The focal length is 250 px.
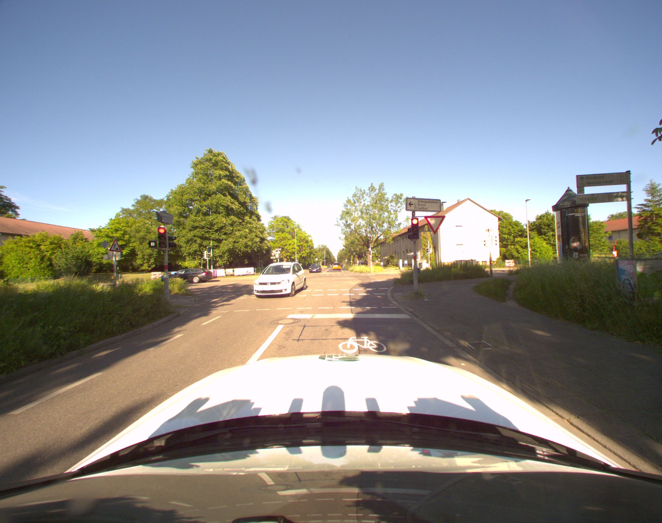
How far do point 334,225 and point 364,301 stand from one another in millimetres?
30432

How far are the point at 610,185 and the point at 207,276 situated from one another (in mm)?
26617

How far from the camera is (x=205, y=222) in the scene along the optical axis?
95.8 feet

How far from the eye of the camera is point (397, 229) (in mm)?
41255

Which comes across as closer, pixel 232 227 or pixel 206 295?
pixel 206 295

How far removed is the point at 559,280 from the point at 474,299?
256 centimetres

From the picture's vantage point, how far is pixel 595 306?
4.91 metres

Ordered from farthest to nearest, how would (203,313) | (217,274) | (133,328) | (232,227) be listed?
(232,227) > (217,274) > (203,313) > (133,328)

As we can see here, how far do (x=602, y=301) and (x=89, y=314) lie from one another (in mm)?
10436

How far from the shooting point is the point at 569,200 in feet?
50.6

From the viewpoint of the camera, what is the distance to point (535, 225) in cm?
3454

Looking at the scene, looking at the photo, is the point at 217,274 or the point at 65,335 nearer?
the point at 65,335

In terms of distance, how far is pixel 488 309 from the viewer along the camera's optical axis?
6840mm

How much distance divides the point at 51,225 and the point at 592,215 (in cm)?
8623

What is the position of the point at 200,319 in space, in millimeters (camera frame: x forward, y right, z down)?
(7245, -3959, 1714)

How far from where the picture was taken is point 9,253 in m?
29.5

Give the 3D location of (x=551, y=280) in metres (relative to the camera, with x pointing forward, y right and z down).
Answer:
(6.33, 5.51, 0.51)

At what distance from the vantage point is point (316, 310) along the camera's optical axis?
7.76m

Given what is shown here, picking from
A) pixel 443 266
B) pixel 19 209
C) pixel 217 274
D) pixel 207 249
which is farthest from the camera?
pixel 19 209

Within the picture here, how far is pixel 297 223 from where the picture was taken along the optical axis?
5674cm

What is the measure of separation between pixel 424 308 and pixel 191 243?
29.2 m

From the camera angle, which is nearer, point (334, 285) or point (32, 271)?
point (334, 285)

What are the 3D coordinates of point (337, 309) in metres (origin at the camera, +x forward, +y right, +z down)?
(7.73, 0.05, 1.53)
